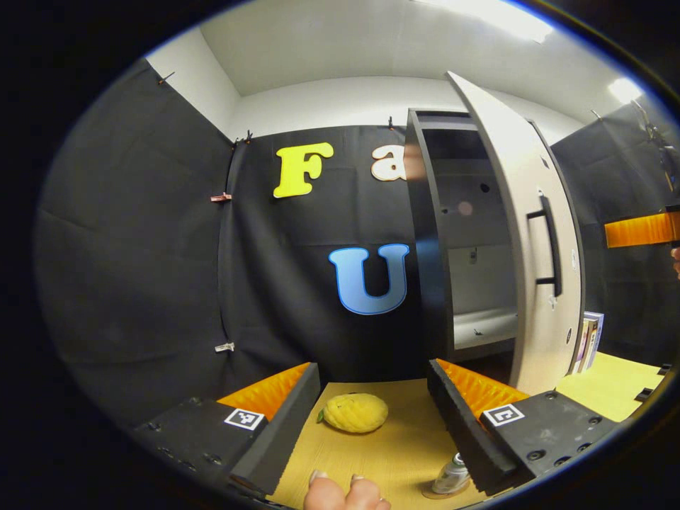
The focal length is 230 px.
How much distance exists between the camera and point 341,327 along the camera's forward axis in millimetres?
967

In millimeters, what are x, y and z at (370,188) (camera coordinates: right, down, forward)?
(141, -360, 1034)

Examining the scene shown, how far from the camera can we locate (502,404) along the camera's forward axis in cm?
7.4

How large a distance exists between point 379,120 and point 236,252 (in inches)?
45.38

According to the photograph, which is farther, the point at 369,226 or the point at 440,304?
the point at 369,226

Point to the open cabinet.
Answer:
(445, 234)

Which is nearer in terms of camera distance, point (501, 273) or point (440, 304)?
point (440, 304)

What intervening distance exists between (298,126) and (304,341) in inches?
53.58

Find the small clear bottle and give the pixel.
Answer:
(452, 478)

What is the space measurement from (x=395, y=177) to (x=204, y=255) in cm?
99.8

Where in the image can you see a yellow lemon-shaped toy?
(355, 413)

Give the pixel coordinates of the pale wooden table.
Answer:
(406, 453)

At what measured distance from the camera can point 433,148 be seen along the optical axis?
0.619 metres

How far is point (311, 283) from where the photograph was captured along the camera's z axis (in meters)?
1.000

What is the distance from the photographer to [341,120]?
3.780ft

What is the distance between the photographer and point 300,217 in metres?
1.042

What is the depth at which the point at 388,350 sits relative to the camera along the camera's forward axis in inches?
36.82

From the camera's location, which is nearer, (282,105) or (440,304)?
(440,304)

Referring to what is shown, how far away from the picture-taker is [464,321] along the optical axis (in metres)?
0.588

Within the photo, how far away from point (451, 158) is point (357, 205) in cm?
48.8

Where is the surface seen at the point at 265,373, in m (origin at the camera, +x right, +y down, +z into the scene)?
(-0.395, 0.664, 0.951)
